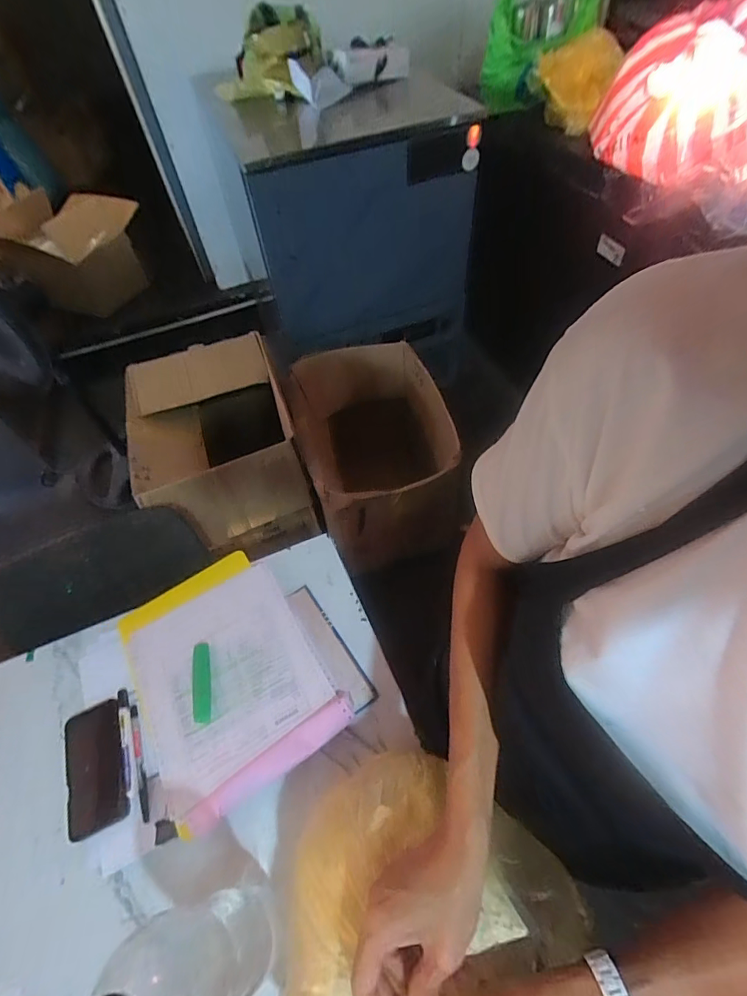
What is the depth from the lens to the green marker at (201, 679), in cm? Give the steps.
Opposite edges: (201, 642), (201, 724)
Physical span across the view ~ 11.8 cm
Apparent span = 724 - 642 = 82 px
Focal length ~ 450 px
Depth = focal length * physical span / apparent span = 450 * 11.8 / 82 = 64.8 cm
